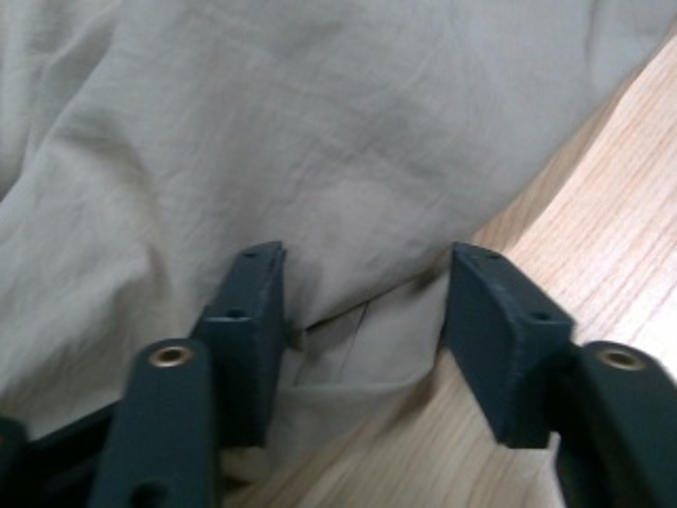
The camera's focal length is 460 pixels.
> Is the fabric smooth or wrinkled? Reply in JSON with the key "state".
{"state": "wrinkled"}
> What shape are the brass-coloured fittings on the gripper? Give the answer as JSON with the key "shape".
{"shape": "round"}
> Does the surface at (599, 140) or the spot at (297, 128) sit farther from the camera?
The surface at (599, 140)
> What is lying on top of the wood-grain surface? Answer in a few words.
a grey piece of fabric
